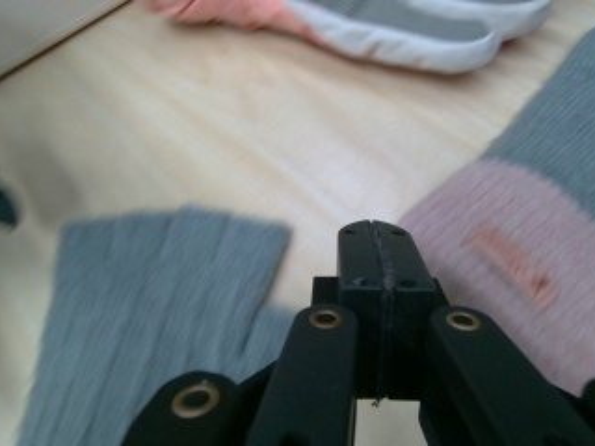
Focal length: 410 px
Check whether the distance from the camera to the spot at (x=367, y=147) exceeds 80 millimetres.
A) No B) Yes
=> B)
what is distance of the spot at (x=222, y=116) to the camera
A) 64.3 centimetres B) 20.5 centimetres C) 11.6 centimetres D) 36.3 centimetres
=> B)
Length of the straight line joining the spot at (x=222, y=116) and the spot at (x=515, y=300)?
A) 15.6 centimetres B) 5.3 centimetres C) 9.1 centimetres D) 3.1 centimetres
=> A)
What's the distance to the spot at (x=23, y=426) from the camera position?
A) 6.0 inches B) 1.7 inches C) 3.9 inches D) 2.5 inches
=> A)
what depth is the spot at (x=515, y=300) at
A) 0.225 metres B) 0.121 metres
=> B)
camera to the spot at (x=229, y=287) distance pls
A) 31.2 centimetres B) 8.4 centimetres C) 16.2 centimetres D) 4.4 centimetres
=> C)
